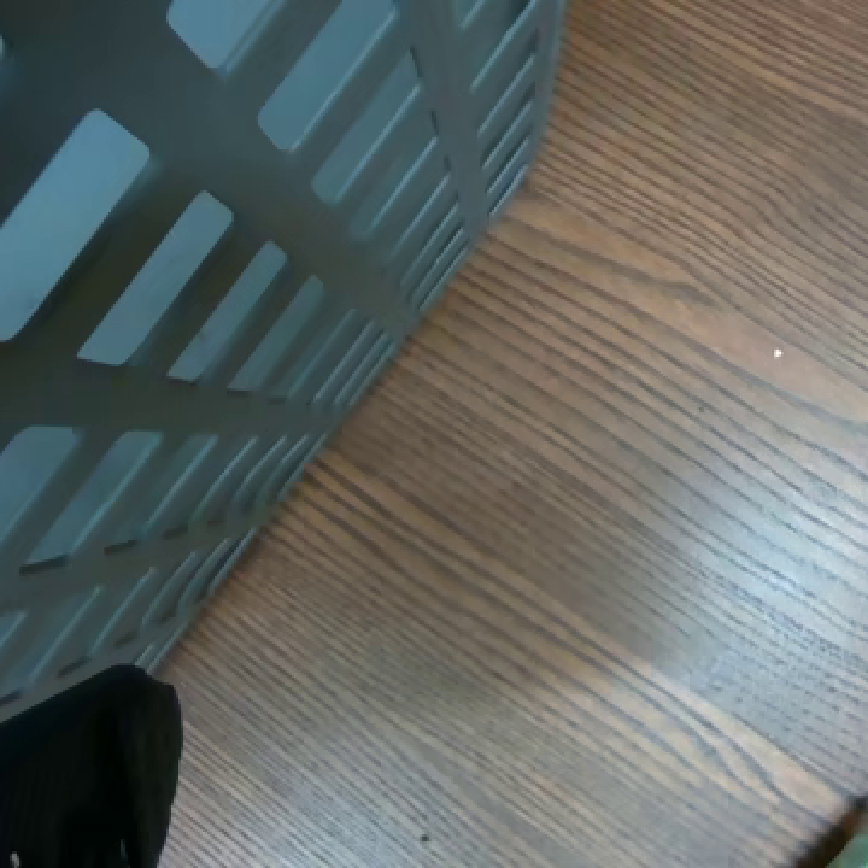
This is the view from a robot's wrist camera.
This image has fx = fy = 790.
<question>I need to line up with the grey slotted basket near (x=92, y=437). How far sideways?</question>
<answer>72 mm left, more or less.</answer>
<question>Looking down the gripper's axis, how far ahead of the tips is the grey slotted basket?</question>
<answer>It's 43 mm.</answer>
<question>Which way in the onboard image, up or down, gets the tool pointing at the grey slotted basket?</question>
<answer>Up from the camera's view.</answer>
